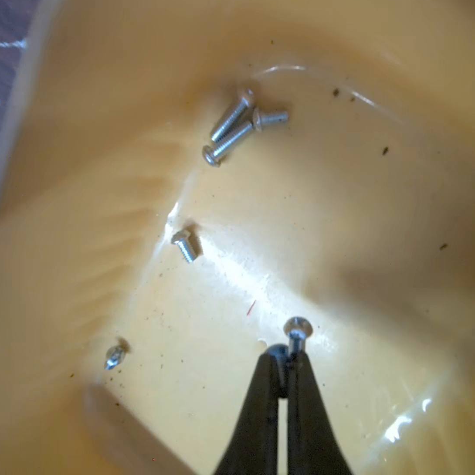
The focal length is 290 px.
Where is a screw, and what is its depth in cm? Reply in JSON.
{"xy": [243, 103], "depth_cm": 12.0}
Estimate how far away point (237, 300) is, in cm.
13.5
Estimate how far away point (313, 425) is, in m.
0.067
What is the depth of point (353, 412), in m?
0.130
